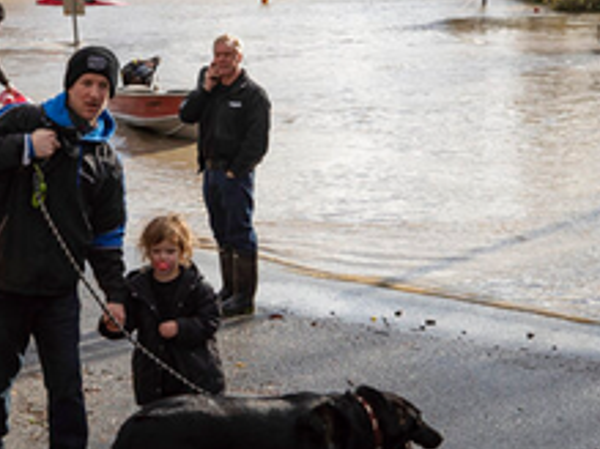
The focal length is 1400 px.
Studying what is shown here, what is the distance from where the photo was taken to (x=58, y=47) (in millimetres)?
34836

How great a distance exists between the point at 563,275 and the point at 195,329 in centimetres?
581

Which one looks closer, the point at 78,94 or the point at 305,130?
the point at 78,94

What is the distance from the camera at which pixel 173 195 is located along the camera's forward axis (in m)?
14.7

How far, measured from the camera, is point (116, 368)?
7.68 metres

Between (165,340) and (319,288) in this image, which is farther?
(319,288)

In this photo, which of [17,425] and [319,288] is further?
[319,288]

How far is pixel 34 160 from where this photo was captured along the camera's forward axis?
17.3 ft

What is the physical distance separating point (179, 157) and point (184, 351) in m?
12.0

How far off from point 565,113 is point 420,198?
8.66 metres

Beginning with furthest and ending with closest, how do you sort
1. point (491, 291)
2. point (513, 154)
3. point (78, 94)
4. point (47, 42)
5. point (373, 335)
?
point (47, 42) → point (513, 154) → point (491, 291) → point (373, 335) → point (78, 94)

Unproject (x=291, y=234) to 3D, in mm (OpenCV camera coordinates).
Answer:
(-79, 86, 12647)

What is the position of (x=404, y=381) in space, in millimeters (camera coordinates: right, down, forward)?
(553, 846, 7622)

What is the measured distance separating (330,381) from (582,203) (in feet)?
24.1

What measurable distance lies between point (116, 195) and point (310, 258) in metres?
5.94

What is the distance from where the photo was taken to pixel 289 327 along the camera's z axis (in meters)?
8.84

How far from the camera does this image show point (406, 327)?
8.99 meters

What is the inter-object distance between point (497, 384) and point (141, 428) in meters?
3.40

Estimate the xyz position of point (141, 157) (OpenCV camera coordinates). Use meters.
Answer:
(-2.00, -0.84, 17.55)

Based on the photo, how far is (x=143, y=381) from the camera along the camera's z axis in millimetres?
5857

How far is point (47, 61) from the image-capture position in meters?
31.0

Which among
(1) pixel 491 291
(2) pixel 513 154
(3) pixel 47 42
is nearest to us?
(1) pixel 491 291

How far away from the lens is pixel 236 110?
898cm
